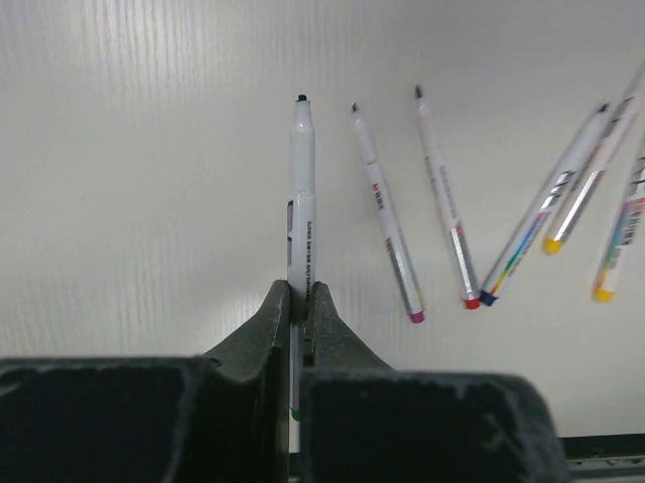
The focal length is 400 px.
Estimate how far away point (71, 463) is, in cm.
2.9
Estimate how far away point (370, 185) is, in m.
0.22
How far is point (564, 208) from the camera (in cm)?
23.5
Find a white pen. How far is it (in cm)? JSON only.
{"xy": [395, 244], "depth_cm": 22.7}
